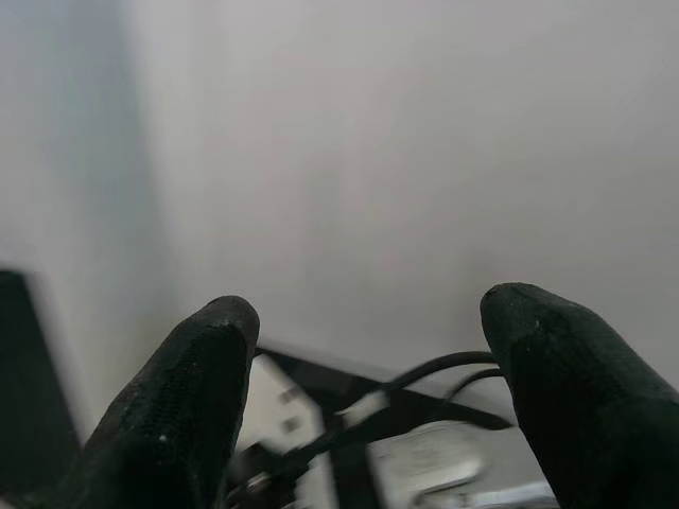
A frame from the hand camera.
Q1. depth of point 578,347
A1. 6.9 cm

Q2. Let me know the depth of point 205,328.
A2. 7.8 cm

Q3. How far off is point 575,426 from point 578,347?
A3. 1.2 cm

